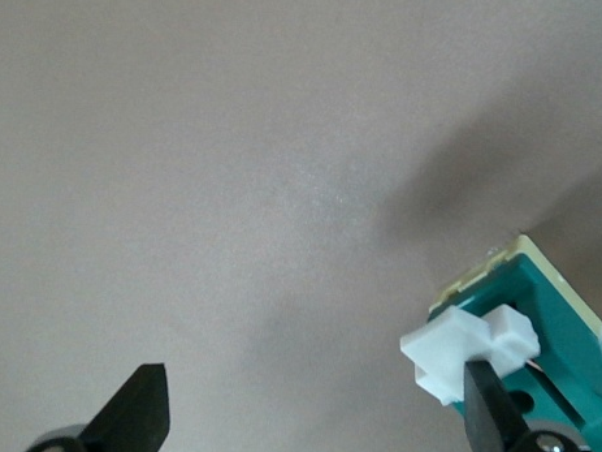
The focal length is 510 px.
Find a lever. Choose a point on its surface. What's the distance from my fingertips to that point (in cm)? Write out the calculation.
Where the fingertips would meet: at (315, 370), depth ≈ 16.4 cm
Lever: at (463, 353), depth ≈ 15.4 cm
Forward = object depth - fingertip depth = 15.4 - 16.4 = -1.0 cm
Right of the fingertips ≈ 4.6 cm
Down from the fingertips ≈ -0.9 cm
Straight-line distance = √(forward² + right² + down²) = √((-1.0)² + 4.6² + (-0.9)²) = 4.8 cm
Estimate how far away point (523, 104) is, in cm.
17.1
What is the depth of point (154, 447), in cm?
13.9
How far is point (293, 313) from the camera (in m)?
0.232
